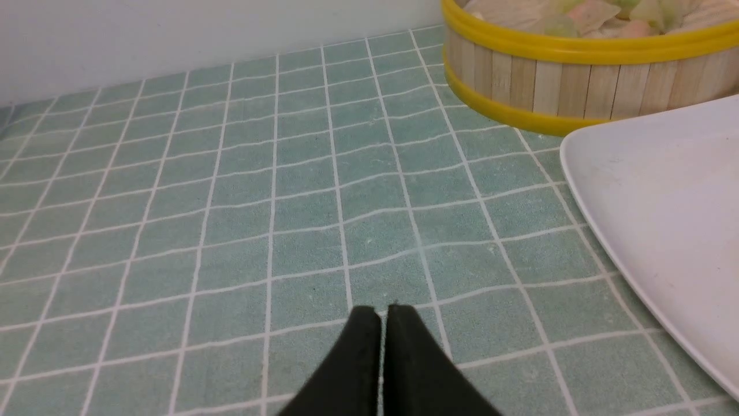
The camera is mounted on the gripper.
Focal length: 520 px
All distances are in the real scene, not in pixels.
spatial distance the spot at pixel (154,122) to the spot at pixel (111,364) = 27 cm.
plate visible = 1.
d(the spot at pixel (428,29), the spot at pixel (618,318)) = 39 cm.
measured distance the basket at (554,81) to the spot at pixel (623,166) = 8 cm.
